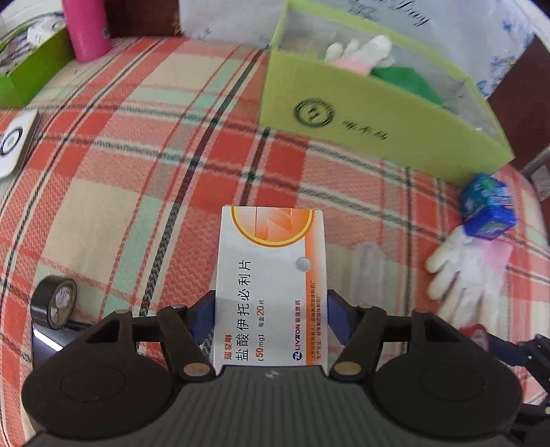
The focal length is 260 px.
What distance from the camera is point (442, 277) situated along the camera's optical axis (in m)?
0.192

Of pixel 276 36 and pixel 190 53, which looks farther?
pixel 190 53

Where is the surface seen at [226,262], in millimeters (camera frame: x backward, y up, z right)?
(-146, -17, -26)

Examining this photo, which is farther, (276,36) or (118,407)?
(276,36)

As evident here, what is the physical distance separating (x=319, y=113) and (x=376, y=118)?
0.051 meters

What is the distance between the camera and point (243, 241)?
0.499 ft

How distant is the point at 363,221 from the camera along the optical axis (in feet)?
0.699

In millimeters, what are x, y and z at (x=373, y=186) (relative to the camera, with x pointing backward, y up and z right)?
(-228, 44, 97)

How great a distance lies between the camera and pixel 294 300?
142 millimetres

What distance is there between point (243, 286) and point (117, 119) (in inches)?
8.47

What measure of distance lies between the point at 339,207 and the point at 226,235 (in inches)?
4.23

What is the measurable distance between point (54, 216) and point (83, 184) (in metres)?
0.041

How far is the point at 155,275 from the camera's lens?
0.562ft

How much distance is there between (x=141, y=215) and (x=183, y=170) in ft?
0.172

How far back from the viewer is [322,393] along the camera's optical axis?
5.2 centimetres

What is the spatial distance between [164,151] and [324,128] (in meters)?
0.146

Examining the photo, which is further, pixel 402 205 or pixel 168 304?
pixel 402 205

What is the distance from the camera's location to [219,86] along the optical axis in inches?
9.58

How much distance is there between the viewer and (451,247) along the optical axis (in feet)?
0.695

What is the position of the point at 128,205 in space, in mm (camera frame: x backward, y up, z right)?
(-184, 23, -117)

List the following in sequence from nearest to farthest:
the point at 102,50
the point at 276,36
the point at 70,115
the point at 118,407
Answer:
the point at 118,407, the point at 276,36, the point at 70,115, the point at 102,50

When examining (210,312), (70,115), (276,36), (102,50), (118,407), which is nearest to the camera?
(118,407)

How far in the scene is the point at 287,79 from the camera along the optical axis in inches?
6.82
